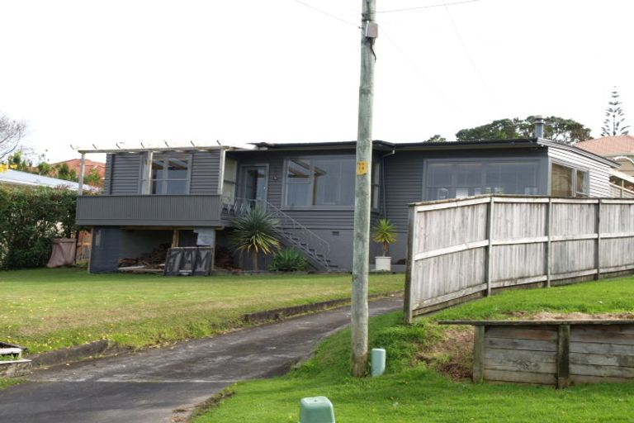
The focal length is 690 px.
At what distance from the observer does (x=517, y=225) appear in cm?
1103

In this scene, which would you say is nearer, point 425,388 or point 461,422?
point 461,422

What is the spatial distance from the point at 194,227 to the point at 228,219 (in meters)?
1.36

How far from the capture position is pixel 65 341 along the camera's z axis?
11.0 metres

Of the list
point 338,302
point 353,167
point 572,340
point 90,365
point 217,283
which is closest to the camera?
point 572,340

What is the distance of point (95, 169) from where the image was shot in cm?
5047

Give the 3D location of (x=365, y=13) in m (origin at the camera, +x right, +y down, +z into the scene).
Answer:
(0.59, -2.44, 8.48)

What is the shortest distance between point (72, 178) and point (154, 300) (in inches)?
1549

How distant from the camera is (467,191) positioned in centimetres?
2377

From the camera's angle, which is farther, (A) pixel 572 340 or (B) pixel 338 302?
(B) pixel 338 302

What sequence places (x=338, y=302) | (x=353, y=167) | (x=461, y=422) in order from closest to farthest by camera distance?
(x=461, y=422)
(x=338, y=302)
(x=353, y=167)

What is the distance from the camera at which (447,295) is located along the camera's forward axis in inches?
371

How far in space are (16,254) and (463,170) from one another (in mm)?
18760

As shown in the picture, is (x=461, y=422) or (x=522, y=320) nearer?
(x=461, y=422)

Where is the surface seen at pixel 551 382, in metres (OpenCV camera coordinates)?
(2.42, 1.75, 7.08)

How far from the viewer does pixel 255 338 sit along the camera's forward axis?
40.5 feet

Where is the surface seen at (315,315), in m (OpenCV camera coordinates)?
(-0.03, 2.23, 14.83)

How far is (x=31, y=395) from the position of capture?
841 centimetres

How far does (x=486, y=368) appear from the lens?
7316mm

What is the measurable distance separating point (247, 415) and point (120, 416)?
147 centimetres

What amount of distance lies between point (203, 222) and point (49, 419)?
58.8ft

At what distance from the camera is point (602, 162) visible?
26078mm

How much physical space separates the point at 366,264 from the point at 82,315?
6.71 m
